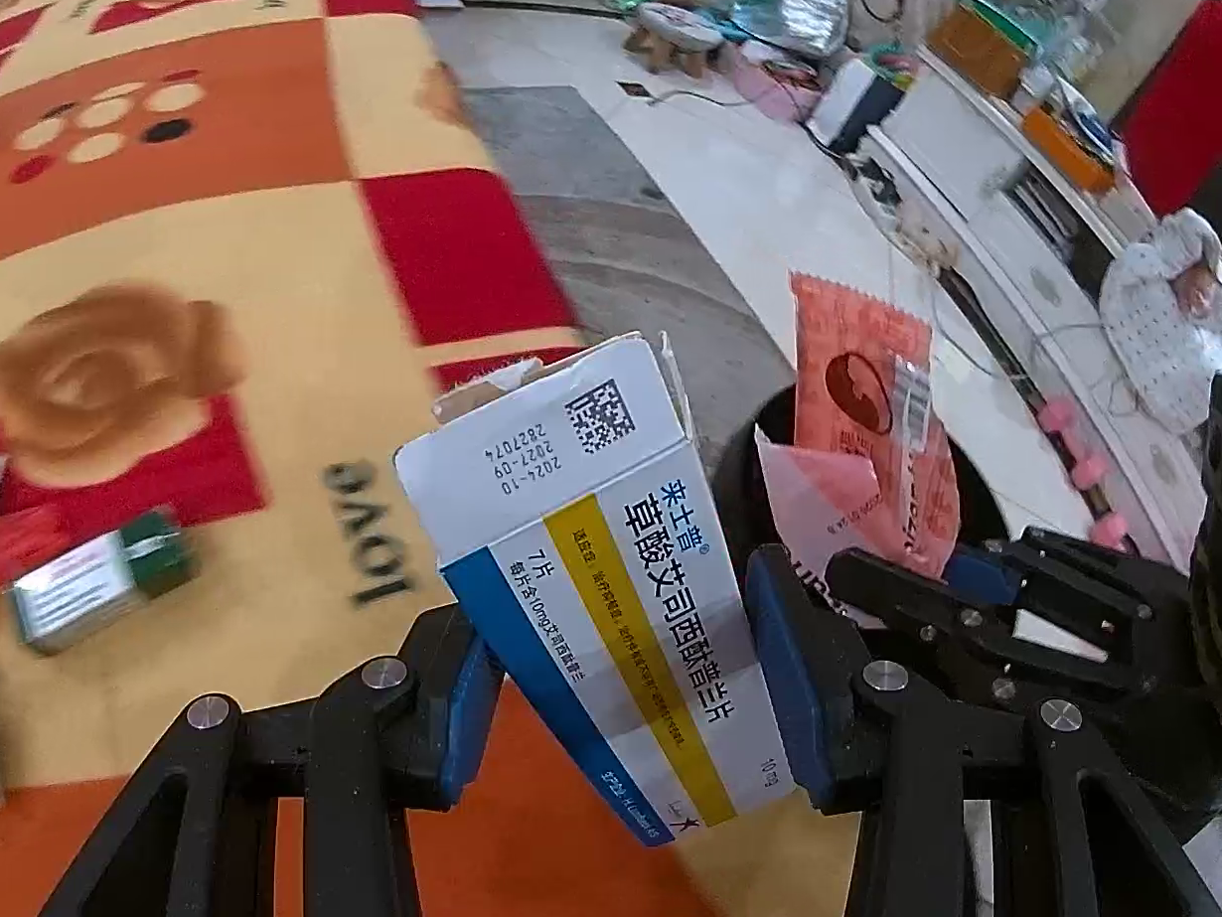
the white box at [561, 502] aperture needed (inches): 1.6
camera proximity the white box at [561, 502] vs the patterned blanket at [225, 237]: white box
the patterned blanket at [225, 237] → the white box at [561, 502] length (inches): 10.7
